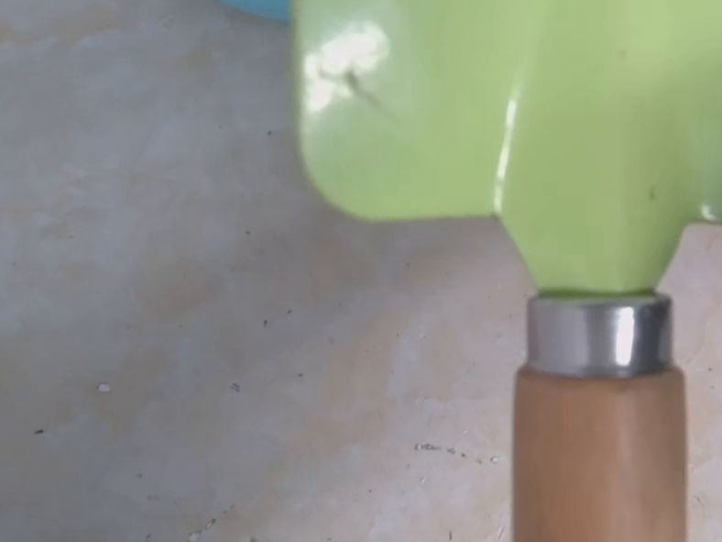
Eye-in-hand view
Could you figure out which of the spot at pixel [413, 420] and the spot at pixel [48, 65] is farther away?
The more distant is the spot at pixel [48, 65].
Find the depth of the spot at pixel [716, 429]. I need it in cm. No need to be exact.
Approximately 25cm.
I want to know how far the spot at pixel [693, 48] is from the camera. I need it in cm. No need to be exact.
Maybe 6cm.
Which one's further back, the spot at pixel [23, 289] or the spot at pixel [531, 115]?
That would be the spot at pixel [23, 289].
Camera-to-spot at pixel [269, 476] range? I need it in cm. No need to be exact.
I'd estimate 26cm.
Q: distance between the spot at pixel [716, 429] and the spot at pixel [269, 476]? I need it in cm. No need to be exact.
Straight line: 19cm.
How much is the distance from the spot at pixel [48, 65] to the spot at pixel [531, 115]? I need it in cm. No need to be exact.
My estimate is 30cm.
